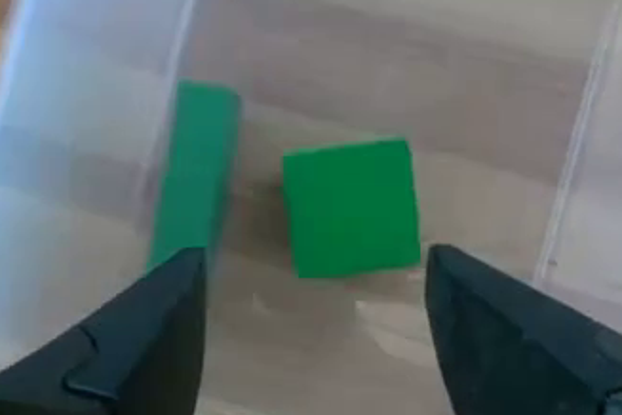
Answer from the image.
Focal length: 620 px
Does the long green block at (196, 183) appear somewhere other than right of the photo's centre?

Yes.

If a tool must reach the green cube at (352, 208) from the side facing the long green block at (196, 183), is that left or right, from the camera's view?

Left.

